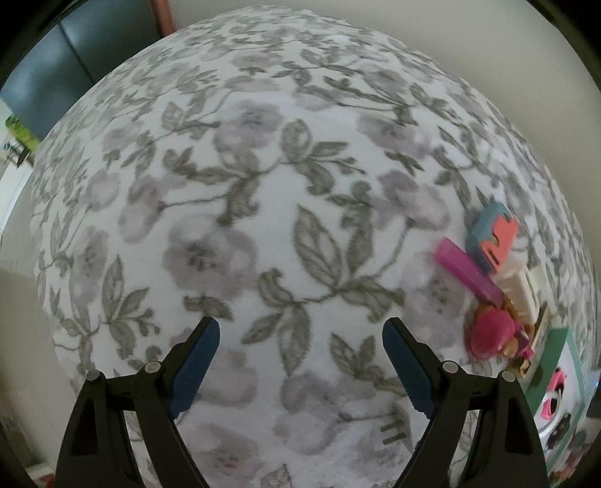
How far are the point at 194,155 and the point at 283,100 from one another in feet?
0.33

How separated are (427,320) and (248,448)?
158 mm

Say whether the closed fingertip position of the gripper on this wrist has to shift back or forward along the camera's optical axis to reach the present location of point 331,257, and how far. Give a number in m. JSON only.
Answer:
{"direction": "forward", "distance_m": 0.023}

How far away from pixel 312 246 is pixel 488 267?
0.475 ft

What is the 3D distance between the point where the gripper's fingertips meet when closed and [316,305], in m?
0.02

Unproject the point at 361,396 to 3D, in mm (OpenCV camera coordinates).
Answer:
(41, 93, 130)

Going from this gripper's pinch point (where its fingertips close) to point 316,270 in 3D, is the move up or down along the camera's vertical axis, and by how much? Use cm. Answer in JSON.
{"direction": "up", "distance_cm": 2.7}

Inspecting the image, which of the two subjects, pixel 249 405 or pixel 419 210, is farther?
pixel 419 210

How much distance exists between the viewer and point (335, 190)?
0.17 metres

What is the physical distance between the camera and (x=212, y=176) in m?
0.17

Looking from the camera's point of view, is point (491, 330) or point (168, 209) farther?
point (168, 209)

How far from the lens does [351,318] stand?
144 mm

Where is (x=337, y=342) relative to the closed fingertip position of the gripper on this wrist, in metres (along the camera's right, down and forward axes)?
(0.025, 0.020, 0.009)

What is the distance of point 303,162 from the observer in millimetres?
171

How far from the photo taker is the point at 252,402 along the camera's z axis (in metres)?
0.13

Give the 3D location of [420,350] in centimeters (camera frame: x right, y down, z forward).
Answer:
(4.9, 3.7, 7.9)

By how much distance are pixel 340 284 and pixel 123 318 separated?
0.550ft

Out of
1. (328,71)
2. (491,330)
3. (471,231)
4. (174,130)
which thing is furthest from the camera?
(328,71)

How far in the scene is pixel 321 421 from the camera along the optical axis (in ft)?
0.41

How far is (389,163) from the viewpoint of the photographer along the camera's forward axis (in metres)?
0.17

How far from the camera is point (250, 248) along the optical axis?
0.15m

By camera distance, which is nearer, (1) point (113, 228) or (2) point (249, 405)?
(2) point (249, 405)

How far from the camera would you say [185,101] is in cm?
19.4

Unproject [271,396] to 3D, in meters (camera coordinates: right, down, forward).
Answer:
(-0.018, 0.089, 0.130)

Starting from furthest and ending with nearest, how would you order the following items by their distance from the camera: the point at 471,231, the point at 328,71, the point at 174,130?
the point at 328,71, the point at 174,130, the point at 471,231

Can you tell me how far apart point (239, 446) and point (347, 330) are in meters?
0.12

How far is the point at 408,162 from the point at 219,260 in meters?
0.17
